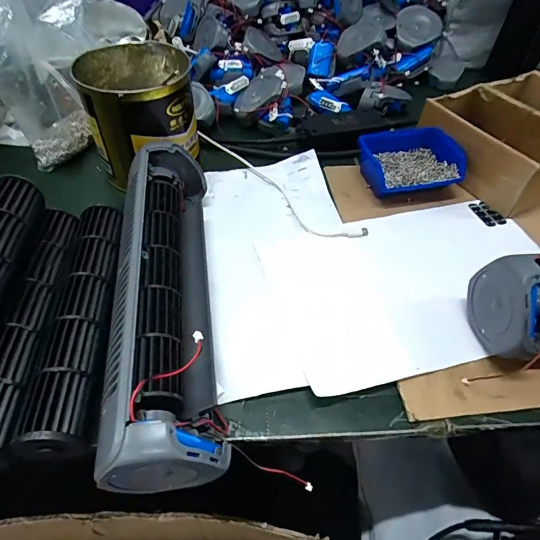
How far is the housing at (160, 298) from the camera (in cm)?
33.8
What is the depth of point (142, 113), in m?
0.410
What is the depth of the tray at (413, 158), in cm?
49.3
